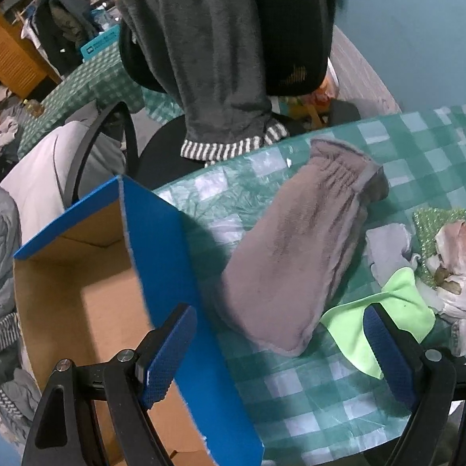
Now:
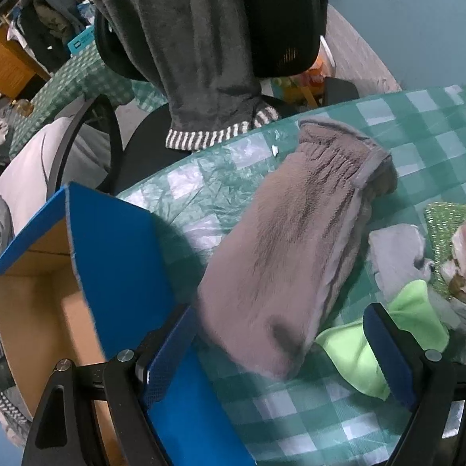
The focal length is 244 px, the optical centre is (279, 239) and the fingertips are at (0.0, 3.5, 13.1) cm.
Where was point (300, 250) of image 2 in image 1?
[310, 242]
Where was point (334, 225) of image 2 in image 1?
[338, 222]
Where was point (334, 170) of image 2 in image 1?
[339, 179]
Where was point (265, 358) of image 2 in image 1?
[279, 335]
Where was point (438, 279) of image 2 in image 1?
[425, 272]
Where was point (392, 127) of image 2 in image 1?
[387, 145]
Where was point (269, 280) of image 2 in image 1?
[283, 268]
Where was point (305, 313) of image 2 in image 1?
[313, 295]
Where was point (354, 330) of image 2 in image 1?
[354, 312]
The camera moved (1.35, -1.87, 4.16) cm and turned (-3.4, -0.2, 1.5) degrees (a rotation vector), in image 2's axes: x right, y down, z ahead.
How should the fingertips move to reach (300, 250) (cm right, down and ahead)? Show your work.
Match in image 1: (310, 242)
Lens distortion: small
Without the rotation = (310, 242) rotated by (3.4, 0.2, -1.5) degrees = (311, 227)
Shift in y = 227 - 250 = -23 px
Pixels from centre = 227 - 239 = -12 px
Depth = (focal length · move down - pixels from centre · move ahead) / shift = (244 · (-1.87) - (-12) · 4.16) / (-23) = (-456.28 - (-49.92)) / (-23) = -406.36 / (-23) = 17.7 cm
Right of the camera = (x - centre x) · depth / focal length = (300 - 279) · 17.7 / 244 = 1.5 cm
Down from the camera = (y - centre y) · depth / focal length = (250 - 239) · 17.7 / 244 = 0.8 cm
From the fingertips = (right, down, depth) - fingertips = (1.5, 0.8, 17.7) - (0.0, 3.5, 13.1) = (1.5, -2.7, 4.6) cm
Between the fingers? no
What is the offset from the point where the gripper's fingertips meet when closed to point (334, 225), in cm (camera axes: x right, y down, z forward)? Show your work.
Match in image 1: (338, 222)
Lens distortion: small
Without the rotation = (338, 222) rotated by (3.4, 0.2, -1.5) degrees = (339, 206)
Shift in y = 206 - 225 = -19 px
Pixels from centre = 206 - 239 = -33 px
Depth = (focal length · move down - pixels from centre · move ahead) / shift = (244 · (-1.87) - (-33) · 4.16) / (-19) = (-456.28 - (-137.28)) / (-19) = -319 / (-19) = 16.8 cm
Right of the camera = (x - centre x) · depth / focal length = (334 - 279) · 16.8 / 244 = 3.8 cm
Down from the camera = (y - centre y) · depth / focal length = (225 - 239) · 16.8 / 244 = -1.0 cm
From the fingertips = (right, down, depth) - fingertips = (3.8, -1.0, 16.8) - (0.0, 3.5, 13.1) = (3.8, -4.5, 3.7) cm
Between the fingers? no
